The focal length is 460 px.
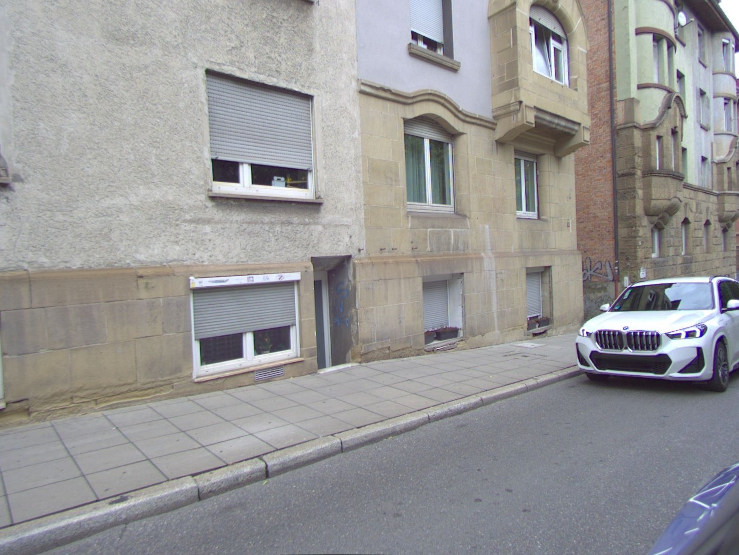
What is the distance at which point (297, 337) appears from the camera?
23.6ft

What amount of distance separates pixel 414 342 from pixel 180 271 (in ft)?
15.5

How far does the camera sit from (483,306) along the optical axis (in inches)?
417

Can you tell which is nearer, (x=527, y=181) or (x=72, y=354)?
(x=72, y=354)

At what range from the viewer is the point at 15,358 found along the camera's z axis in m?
4.58

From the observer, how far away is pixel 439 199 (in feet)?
34.4

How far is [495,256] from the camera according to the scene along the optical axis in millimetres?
10946

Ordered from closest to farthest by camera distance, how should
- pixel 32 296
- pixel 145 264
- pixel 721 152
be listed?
pixel 32 296 → pixel 145 264 → pixel 721 152

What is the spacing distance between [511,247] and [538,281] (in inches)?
78.6

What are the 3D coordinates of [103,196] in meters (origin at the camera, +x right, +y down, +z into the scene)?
(-3.17, -0.92, 5.24)

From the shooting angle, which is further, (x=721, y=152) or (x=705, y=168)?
(x=721, y=152)

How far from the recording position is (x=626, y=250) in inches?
707

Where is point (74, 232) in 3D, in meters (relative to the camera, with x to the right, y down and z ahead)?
(-3.39, -0.49, 5.04)

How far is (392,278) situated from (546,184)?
686 centimetres

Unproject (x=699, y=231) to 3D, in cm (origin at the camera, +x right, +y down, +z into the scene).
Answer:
(1586, -213, 2330)

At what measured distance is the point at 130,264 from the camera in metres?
5.43

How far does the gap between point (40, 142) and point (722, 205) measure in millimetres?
31647

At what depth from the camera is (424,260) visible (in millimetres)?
9183

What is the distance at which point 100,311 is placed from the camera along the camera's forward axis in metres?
5.14

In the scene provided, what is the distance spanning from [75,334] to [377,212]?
521cm

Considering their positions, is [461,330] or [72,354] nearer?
[72,354]

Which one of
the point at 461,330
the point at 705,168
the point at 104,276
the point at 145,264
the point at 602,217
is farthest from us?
the point at 705,168

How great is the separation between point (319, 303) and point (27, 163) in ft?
16.4
